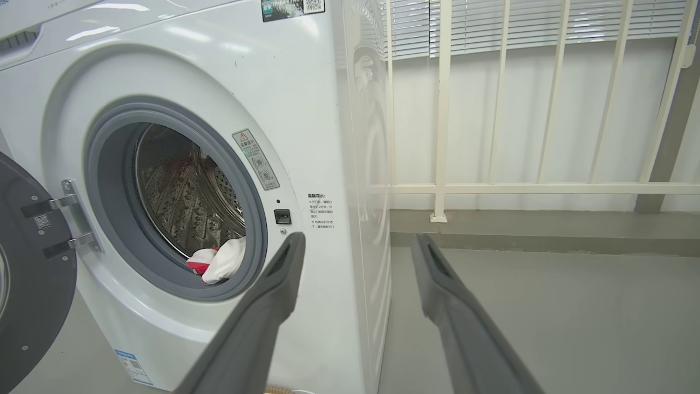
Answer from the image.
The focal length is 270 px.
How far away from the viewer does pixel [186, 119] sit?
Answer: 333 mm
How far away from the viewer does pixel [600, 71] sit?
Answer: 862 mm
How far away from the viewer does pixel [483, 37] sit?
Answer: 906 mm
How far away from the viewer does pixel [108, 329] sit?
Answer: 534 mm
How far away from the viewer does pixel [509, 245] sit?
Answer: 989 mm
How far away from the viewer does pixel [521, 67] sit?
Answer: 913 mm
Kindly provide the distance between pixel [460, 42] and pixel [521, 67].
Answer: 234 mm
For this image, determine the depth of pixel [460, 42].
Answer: 927 mm
